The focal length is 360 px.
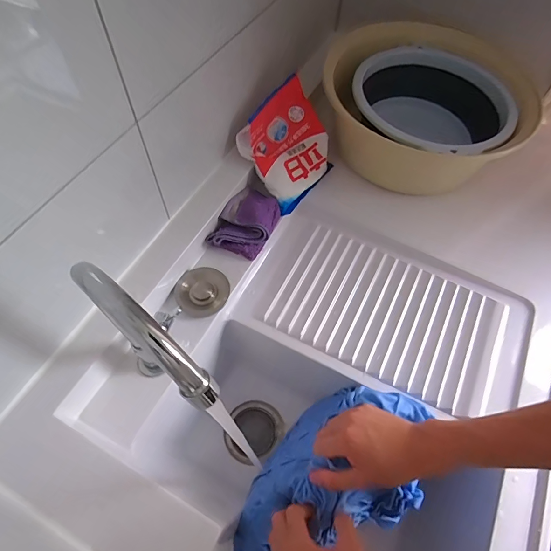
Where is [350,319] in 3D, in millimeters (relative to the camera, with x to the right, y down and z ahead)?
(121, 71, 588)

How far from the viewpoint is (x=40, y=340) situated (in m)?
0.499

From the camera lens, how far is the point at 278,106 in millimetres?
640

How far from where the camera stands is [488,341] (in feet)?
1.999

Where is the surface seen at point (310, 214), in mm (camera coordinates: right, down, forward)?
(64, -111, 664)

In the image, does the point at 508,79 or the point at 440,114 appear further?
the point at 440,114

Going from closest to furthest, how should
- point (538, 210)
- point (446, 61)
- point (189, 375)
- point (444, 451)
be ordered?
point (189, 375), point (444, 451), point (446, 61), point (538, 210)

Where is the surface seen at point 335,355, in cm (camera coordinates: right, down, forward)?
(9.1, 12.2, 55.1)

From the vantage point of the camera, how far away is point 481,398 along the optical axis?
23.86 inches

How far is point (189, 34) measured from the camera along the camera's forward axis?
3.977ft

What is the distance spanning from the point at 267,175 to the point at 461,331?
417 mm

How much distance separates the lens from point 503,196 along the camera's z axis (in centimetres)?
88.7

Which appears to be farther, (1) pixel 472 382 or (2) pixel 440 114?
(2) pixel 440 114

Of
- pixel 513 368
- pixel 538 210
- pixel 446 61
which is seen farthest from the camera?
pixel 538 210

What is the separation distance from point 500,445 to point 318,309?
0.979ft

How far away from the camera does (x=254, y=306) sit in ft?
1.933

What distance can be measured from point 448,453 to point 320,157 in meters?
0.503

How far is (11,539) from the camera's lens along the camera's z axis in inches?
12.14

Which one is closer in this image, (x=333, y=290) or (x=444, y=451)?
(x=444, y=451)

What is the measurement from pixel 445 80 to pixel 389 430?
0.699m

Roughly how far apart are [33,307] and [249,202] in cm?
35.6

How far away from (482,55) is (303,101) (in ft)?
1.169

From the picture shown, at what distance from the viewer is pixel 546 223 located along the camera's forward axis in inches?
35.47
